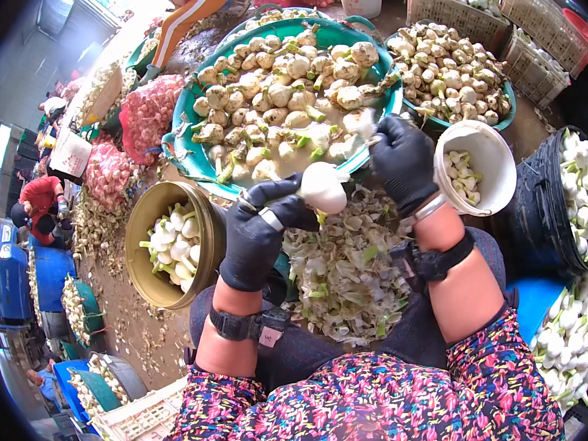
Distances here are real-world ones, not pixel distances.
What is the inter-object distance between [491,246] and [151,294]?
2.378 feet

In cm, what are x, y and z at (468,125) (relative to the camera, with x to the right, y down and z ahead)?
(48.3, -26.8, 45.2)

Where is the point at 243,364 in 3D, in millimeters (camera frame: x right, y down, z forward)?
(-72, 198, 261)

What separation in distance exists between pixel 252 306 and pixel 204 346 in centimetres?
9.5

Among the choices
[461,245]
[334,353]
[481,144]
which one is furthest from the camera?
[481,144]

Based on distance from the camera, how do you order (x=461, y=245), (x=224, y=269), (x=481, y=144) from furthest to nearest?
1. (x=481, y=144)
2. (x=224, y=269)
3. (x=461, y=245)

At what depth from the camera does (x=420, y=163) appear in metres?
0.198

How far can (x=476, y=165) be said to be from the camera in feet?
1.856

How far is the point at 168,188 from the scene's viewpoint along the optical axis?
1.858 feet

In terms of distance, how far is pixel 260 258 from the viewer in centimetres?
24.0

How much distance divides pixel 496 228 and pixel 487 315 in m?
0.557

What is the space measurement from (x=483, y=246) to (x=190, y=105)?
705 millimetres

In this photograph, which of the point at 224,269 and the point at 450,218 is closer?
the point at 450,218

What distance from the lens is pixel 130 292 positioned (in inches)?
36.26

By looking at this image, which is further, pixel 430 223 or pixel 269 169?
pixel 269 169

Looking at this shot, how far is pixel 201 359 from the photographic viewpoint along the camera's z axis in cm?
24.9

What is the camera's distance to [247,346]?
267 millimetres

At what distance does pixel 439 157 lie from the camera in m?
0.450

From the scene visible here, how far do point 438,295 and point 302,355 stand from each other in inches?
10.59

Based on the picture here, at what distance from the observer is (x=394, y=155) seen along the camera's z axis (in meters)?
0.209

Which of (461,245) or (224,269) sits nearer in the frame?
(461,245)

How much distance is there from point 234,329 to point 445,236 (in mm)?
261

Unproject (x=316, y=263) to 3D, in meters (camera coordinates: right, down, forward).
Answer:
(0.059, 0.115, 0.600)
